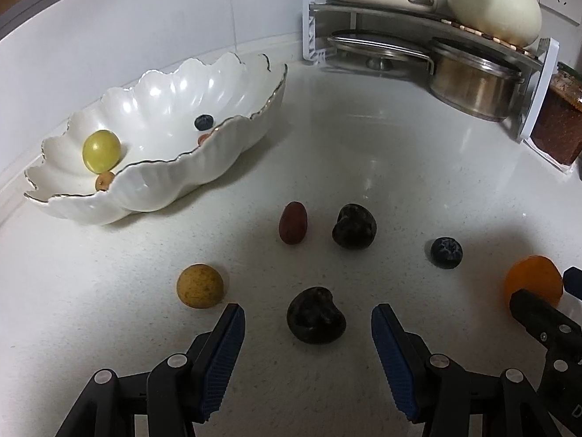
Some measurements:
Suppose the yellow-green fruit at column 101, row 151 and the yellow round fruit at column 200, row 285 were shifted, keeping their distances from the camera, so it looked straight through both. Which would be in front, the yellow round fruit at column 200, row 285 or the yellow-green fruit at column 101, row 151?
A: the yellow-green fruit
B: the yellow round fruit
B
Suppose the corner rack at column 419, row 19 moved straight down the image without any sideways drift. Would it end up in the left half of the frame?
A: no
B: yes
A
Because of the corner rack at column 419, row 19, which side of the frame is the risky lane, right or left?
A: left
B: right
B
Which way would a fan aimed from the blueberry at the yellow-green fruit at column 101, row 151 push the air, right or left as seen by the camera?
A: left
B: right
A
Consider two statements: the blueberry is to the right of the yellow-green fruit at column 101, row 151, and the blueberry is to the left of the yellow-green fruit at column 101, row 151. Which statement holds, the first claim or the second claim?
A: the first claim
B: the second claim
A
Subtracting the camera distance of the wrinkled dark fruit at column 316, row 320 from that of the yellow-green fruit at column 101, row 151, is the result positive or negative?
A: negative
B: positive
B
